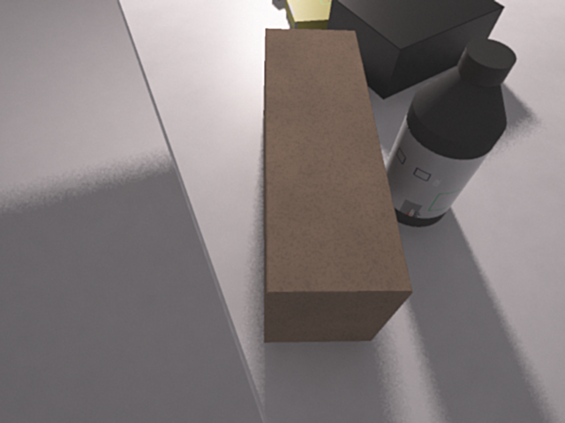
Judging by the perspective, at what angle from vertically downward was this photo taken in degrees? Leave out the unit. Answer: 34
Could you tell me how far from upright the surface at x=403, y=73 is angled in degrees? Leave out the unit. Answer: 0
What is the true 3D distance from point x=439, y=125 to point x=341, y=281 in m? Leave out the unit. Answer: 0.13
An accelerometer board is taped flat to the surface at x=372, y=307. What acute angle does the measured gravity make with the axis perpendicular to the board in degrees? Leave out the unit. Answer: 90
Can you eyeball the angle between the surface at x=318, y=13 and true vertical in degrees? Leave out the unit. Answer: 90
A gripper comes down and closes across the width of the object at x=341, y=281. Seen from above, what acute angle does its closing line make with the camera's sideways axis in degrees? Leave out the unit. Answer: 6
